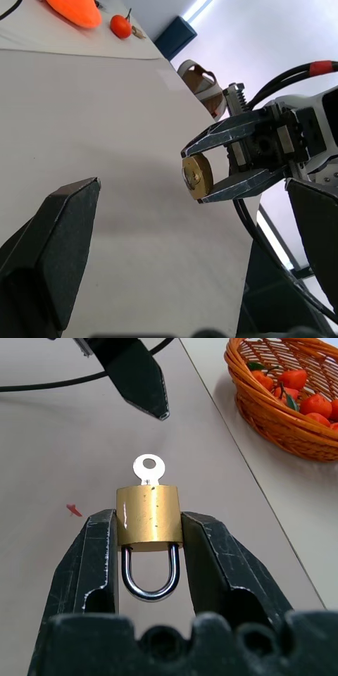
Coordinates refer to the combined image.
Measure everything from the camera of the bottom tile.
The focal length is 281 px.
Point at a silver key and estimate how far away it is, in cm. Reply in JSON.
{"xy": [148, 468], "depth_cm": 12.1}
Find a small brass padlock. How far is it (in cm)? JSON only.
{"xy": [149, 517], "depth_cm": 9.9}
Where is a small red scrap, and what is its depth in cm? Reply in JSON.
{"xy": [74, 509], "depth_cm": 23.6}
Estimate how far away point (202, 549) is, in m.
0.078
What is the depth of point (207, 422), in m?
0.375
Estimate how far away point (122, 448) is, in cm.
29.5
